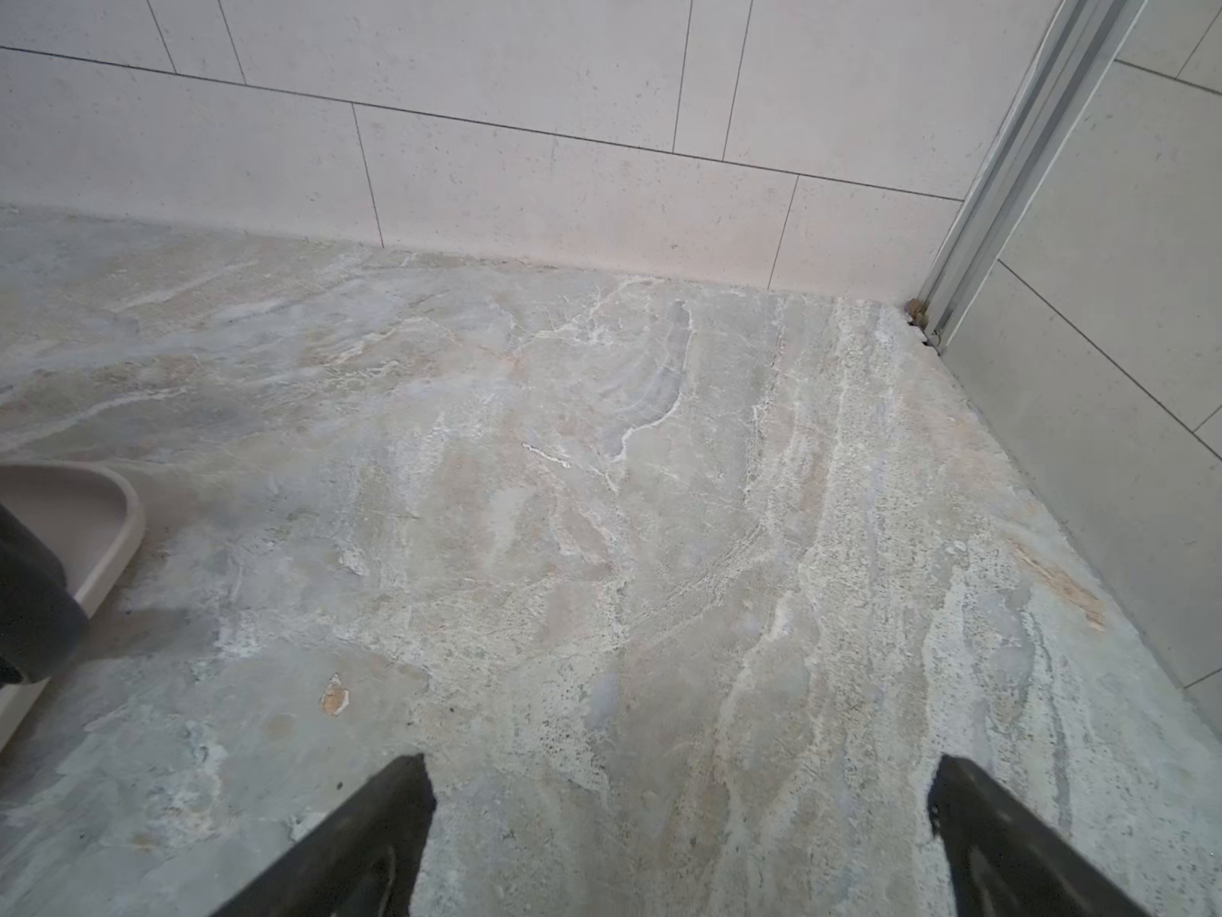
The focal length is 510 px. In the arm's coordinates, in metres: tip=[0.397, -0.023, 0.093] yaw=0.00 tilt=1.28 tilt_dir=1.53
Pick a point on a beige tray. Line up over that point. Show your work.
Beige tray: at (79, 504)
Where the gripper would land: (630, 893)
Error right in the image ~ -0.214 m
Error up in the image ~ 0.107 m
Image right, in the arm's axes = (cos(yaw), sin(yaw)) = (cos(0.00), sin(0.00)) = (1.000, 0.000)
Image up, in the arm's axes = (-sin(yaw), cos(yaw)) = (0.000, 1.000)
Move = error right * image right + error up * image up = -0.214 * (1.000, 0.000) + 0.107 * (0.000, 1.000) = (-0.214, 0.107) m
Goal = tip + move = (0.397, -0.023) + (-0.214, 0.107) = (0.183, 0.084) m
Distance to move = sqrt((-0.214)**2 + 0.107**2) = 0.239 m
Lined up before the move (within 0.02 m)? 0.239 >= 0.02, so no
